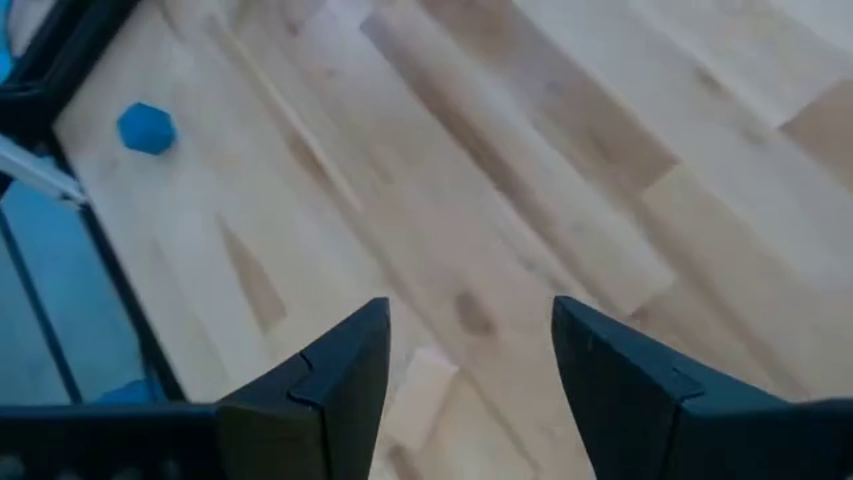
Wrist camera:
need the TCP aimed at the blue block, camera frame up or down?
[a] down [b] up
b
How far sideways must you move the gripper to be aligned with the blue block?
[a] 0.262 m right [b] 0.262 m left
b
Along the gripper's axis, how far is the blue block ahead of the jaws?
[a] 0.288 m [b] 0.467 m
a
